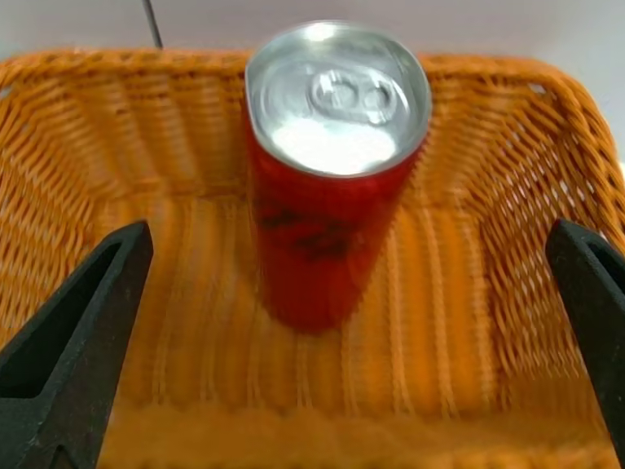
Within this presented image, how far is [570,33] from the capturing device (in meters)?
0.264

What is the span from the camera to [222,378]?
265 mm

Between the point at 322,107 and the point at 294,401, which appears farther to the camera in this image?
the point at 294,401

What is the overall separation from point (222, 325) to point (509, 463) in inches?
6.19

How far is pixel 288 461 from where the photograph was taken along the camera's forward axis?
0.174m

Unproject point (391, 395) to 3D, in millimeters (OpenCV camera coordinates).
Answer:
(40, 82, 264)

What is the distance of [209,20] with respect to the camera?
0.255m

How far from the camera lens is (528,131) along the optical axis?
10.55 inches

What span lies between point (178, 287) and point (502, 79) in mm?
197

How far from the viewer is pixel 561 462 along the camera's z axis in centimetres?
17.2

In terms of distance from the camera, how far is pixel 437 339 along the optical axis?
0.914 feet

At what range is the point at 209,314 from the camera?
0.918 feet

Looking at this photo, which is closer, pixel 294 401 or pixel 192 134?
pixel 294 401

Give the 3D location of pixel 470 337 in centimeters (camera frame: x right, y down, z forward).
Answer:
(8.3, 5.5, 27.9)

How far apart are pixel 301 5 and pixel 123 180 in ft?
0.461

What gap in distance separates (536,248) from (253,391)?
156 mm

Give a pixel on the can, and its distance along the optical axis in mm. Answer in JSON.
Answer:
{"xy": [330, 206], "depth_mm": 179}

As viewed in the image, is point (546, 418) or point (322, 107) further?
point (546, 418)
